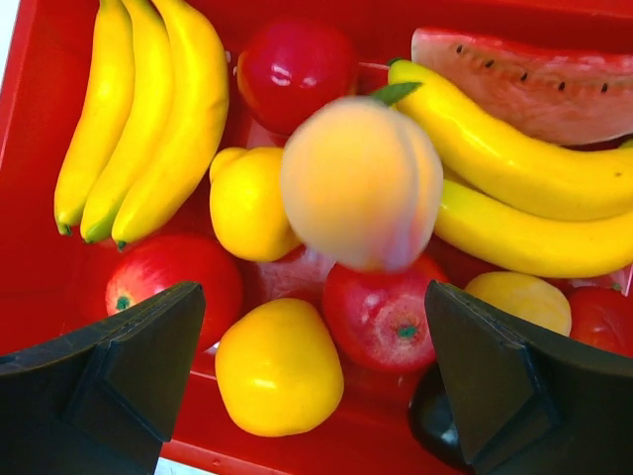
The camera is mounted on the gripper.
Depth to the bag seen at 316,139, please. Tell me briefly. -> The camera can't see the bag from here.
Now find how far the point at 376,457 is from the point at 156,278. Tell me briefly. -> Between the point at 156,278 and the point at 376,457, the distance is 16.6 centimetres.
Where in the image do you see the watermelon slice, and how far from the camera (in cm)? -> 534,84, 22.0 centimetres
